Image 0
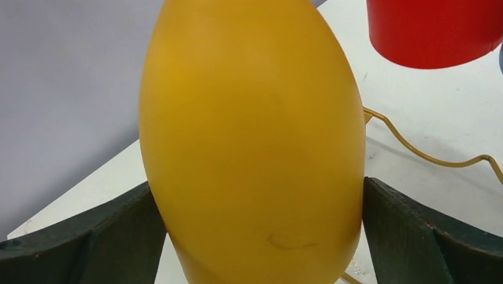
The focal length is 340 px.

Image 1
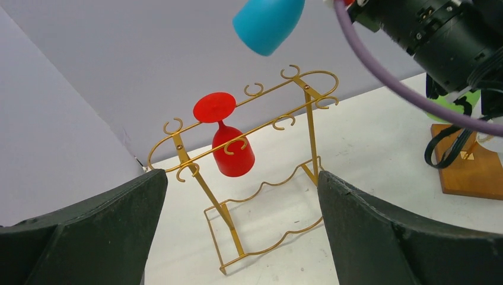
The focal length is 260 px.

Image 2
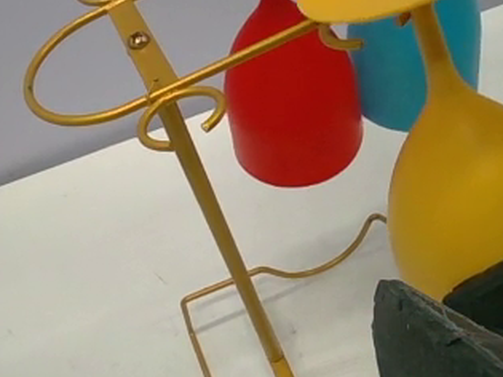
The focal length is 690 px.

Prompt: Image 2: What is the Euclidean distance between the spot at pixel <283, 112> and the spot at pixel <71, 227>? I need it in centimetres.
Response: 36.1 cm

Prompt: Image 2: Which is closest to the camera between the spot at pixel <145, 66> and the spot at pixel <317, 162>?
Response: the spot at pixel <145, 66>

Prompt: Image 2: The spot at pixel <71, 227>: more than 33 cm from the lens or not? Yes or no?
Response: yes

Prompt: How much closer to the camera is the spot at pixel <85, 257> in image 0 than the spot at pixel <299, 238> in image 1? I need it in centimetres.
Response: 51.4 cm

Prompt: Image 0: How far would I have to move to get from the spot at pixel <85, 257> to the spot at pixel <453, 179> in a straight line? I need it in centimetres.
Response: 33.4 cm

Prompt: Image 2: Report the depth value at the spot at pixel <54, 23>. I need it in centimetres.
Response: 62.7 cm

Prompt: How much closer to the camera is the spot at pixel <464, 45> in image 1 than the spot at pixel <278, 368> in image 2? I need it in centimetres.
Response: 29.5 cm

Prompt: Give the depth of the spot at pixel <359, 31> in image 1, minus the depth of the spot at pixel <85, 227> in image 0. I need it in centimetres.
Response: 62.8 cm

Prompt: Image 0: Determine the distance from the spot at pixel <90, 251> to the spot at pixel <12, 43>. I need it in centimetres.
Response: 41.9 cm

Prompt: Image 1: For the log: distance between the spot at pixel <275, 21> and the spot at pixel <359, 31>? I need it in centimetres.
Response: 48.6 cm

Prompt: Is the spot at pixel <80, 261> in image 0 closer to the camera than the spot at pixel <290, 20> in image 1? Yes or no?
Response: yes

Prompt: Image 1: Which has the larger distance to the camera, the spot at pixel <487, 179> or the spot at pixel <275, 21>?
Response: the spot at pixel <487, 179>

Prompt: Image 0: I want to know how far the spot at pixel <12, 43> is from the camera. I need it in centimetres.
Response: 40.3 cm

